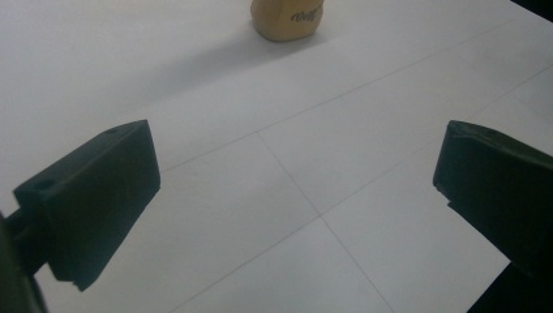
Question: Is the camera more than 20 cm away from the spot at (479, 107)?
Answer: yes

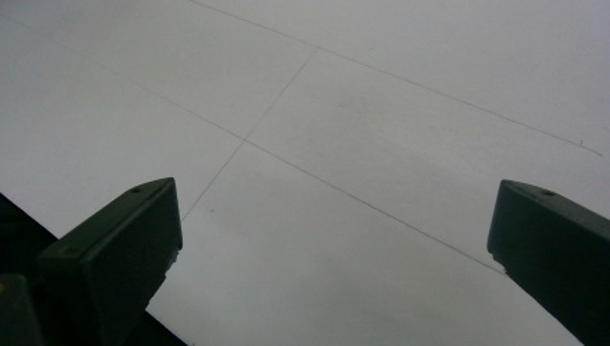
Question: Is the camera more than 40 cm away from the spot at (263, 78)?
Answer: no

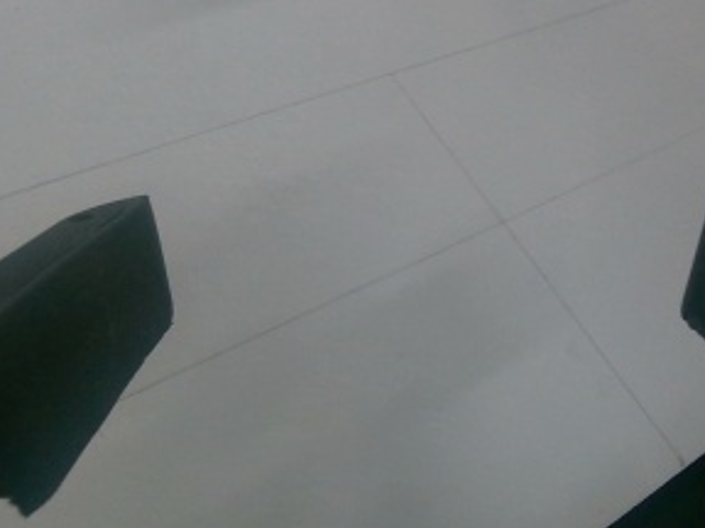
Question: Is the camera more than 10 cm away from the spot at (581, 184)?
Answer: yes

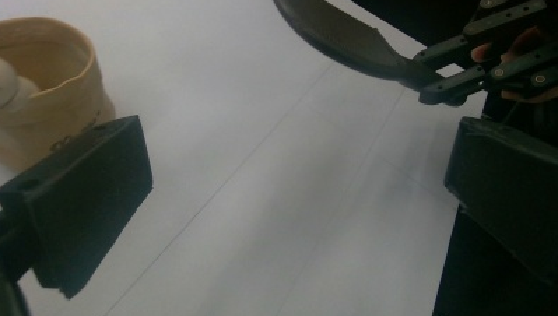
Question: Is the camera more than 10 cm away from the spot at (216, 127)?
Answer: yes

